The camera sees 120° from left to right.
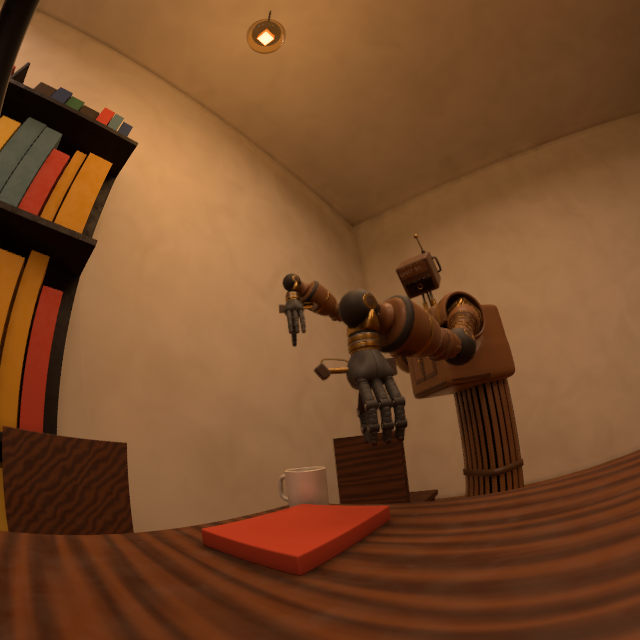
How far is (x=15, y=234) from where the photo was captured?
2.395ft

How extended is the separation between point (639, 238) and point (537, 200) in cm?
144.6

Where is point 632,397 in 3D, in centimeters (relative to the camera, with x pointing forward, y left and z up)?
(187.4, -319.3, -79.2)

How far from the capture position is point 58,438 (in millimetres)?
612

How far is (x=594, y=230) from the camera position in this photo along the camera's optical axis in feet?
8.061

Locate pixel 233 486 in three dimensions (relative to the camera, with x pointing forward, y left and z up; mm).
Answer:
(1636, 531, -1023)

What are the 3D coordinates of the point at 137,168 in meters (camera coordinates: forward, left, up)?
(1.701, 1.284, 1.066)

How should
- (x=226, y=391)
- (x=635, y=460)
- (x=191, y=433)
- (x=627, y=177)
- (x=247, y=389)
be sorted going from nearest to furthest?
(x=635, y=460)
(x=191, y=433)
(x=226, y=391)
(x=247, y=389)
(x=627, y=177)

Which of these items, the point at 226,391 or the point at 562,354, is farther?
the point at 562,354

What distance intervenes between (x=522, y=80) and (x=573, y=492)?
4.023 meters

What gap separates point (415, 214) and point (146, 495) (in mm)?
4356

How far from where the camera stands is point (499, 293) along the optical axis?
3108 millimetres

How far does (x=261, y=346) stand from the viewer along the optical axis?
7.413 feet

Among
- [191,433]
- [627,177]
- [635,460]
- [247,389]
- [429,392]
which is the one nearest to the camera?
[635,460]

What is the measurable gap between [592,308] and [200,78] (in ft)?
15.334

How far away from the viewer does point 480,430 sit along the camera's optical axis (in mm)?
1053

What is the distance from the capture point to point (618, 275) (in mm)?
2209

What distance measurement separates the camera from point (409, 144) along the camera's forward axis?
3.223m

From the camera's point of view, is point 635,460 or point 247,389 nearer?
point 635,460

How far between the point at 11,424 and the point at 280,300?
7.232 ft

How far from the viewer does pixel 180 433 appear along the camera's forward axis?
1.495 meters

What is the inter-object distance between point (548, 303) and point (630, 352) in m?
1.142

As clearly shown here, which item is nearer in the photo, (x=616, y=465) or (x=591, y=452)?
(x=616, y=465)
